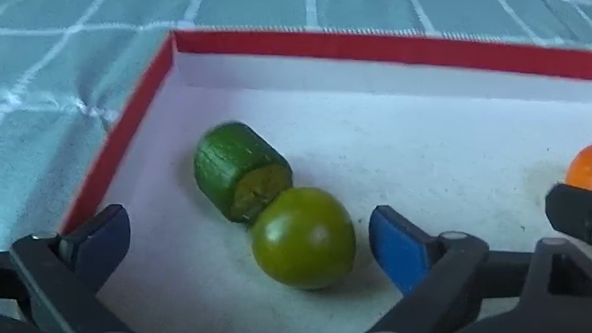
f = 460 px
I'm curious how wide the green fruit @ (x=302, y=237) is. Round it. Around 0.03 metres
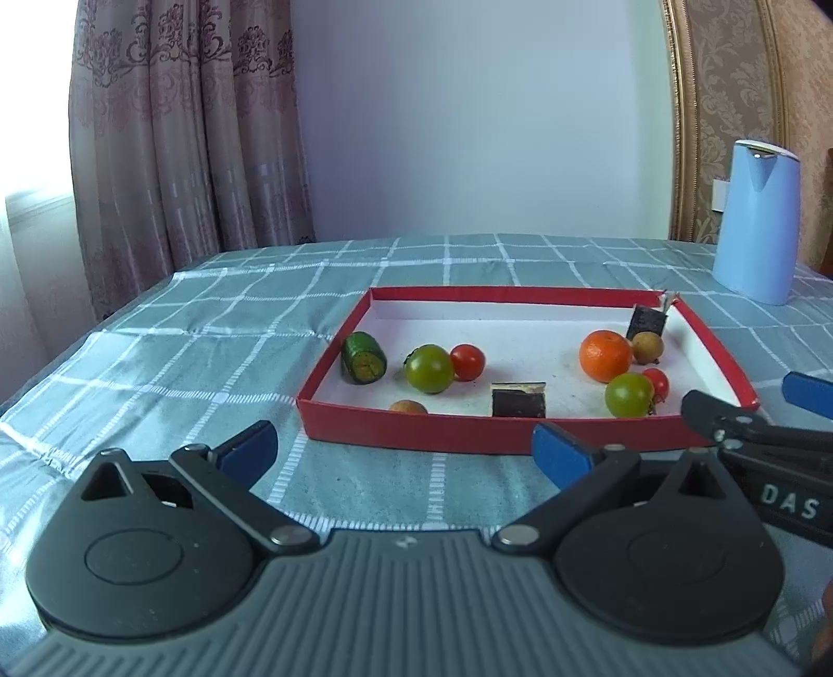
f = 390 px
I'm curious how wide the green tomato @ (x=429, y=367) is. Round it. Around 0.03 metres
